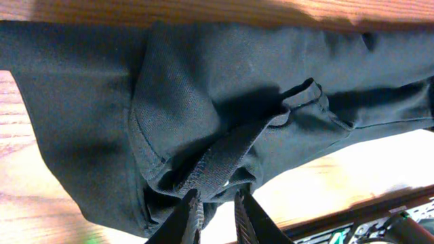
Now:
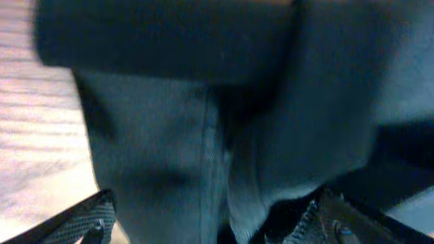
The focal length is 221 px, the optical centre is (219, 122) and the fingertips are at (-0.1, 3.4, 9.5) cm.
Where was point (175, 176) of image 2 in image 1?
[104, 146]
